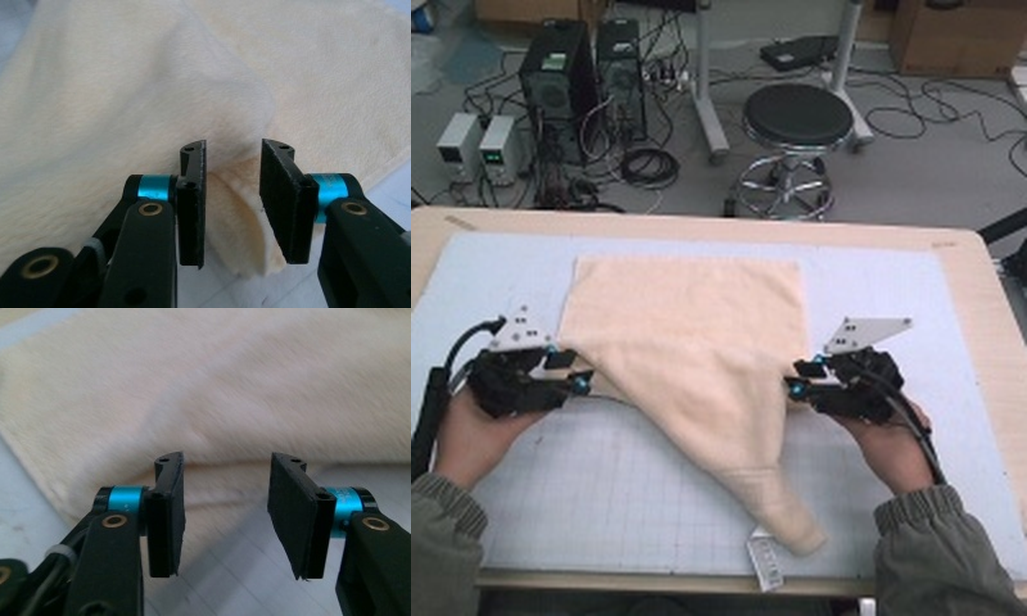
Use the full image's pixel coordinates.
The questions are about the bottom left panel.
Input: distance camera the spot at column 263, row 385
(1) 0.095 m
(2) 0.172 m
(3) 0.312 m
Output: (2)
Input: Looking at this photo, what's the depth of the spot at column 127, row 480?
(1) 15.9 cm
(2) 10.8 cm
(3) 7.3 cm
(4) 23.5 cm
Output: (1)
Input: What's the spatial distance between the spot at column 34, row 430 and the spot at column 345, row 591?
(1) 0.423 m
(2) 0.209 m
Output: (2)
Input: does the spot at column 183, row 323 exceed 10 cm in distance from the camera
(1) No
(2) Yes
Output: (2)
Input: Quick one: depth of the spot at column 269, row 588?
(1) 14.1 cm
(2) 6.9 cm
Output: (1)
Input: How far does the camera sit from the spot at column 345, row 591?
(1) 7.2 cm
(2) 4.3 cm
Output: (1)
